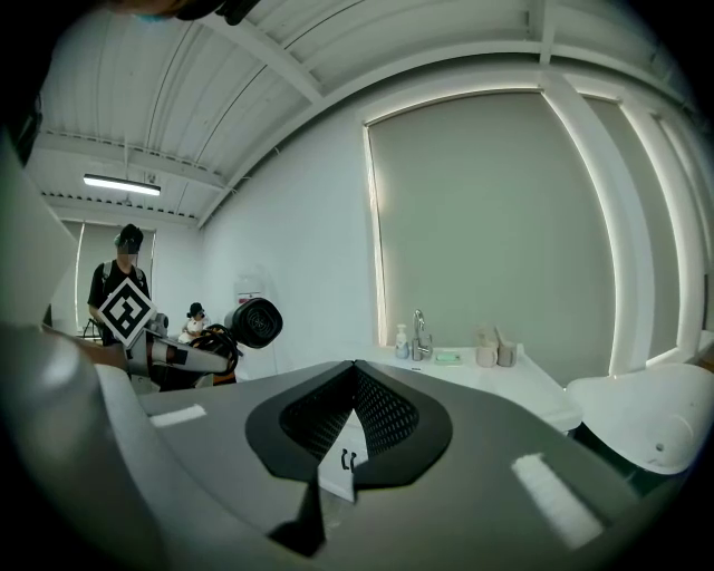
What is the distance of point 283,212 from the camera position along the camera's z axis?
133.3cm

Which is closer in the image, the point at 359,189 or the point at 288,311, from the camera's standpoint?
the point at 359,189

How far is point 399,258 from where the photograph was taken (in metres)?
0.984

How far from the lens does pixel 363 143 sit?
103.5 centimetres

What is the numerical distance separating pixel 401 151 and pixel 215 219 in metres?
3.243

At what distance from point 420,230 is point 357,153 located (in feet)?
2.264

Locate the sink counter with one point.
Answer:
[508, 380]

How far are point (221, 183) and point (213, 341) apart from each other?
2.769 m

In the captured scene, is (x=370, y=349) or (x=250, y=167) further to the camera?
(x=250, y=167)

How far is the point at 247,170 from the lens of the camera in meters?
1.626

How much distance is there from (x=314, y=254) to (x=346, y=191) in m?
0.476

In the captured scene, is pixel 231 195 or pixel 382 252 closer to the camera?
pixel 382 252

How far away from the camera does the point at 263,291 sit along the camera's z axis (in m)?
1.361

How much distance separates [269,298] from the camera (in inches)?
53.92

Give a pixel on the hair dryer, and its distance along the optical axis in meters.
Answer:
[254,322], 0.205 meters

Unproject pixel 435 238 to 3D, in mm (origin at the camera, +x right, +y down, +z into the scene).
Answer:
(434, -244, 884)

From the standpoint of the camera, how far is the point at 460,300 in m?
0.814

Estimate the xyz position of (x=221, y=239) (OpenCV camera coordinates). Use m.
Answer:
(-2.110, -0.653, 2.145)

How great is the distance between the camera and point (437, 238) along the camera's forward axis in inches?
34.63
